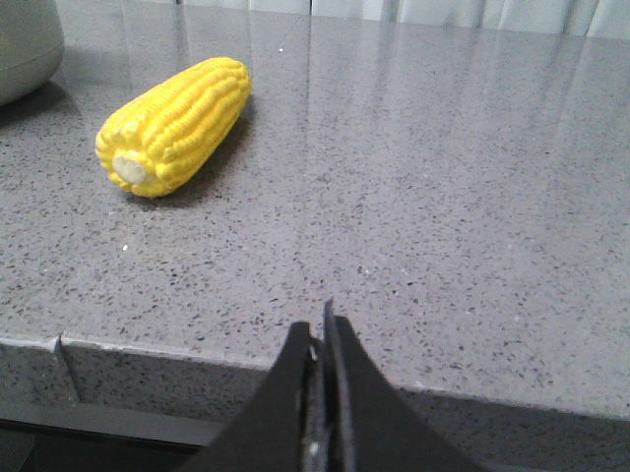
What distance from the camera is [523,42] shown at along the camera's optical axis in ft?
2.053

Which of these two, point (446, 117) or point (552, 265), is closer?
point (552, 265)

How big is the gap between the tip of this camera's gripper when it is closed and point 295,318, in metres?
0.084

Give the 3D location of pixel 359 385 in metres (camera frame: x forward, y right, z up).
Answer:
(0.083, 0.008, -0.028)

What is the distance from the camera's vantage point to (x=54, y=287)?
8.19 inches

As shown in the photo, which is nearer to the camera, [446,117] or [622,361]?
[622,361]

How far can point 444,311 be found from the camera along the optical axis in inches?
8.20

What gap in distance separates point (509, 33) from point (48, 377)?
0.682 metres

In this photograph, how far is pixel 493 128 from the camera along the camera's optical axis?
1.251ft

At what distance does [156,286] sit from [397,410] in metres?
0.158

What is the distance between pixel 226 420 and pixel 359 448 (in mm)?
142

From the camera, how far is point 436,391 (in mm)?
175

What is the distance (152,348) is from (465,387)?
11.6 cm

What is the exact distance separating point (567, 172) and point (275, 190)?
19.5cm

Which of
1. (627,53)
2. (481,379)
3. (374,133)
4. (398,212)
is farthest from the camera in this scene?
(627,53)

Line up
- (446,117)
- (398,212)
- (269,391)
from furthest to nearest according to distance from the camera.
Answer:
(446,117)
(398,212)
(269,391)

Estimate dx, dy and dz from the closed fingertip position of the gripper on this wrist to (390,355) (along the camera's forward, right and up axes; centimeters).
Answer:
(7.0, 2.7, -1.8)

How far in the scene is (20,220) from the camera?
24.7 centimetres

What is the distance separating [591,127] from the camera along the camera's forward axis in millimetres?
392

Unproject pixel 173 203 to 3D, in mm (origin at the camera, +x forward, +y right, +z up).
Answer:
(268, -76, 12)

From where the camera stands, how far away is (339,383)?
8.4 cm

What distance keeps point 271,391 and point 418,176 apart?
0.245m

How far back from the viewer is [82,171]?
11.45 inches

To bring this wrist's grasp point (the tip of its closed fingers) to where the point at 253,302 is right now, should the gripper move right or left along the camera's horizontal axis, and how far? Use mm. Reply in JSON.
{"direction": "left", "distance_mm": 28}

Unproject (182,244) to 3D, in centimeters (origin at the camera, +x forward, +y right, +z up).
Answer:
(23.8, -6.3, -1.0)

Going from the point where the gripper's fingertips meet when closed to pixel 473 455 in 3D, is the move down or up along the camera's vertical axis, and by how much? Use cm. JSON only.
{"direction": "down", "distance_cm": 5.6}

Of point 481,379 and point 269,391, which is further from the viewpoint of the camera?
point 481,379
